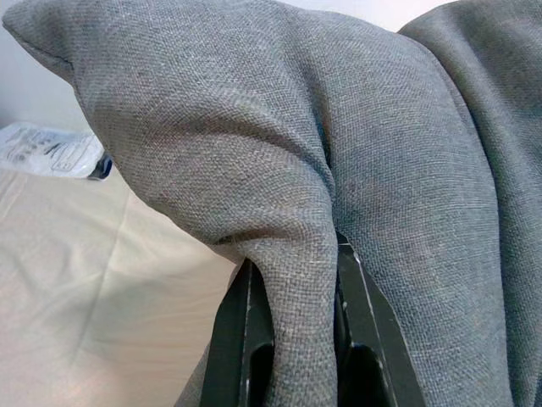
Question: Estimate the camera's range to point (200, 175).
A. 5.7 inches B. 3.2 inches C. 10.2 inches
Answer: B

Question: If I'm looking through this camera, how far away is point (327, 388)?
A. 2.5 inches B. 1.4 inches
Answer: A

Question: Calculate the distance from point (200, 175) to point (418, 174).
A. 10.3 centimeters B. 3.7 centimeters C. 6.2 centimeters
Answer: C

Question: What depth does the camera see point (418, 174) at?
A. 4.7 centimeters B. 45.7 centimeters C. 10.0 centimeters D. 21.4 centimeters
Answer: C

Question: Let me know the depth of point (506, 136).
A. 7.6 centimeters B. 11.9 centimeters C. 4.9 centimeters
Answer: B

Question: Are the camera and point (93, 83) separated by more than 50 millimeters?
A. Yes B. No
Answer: A

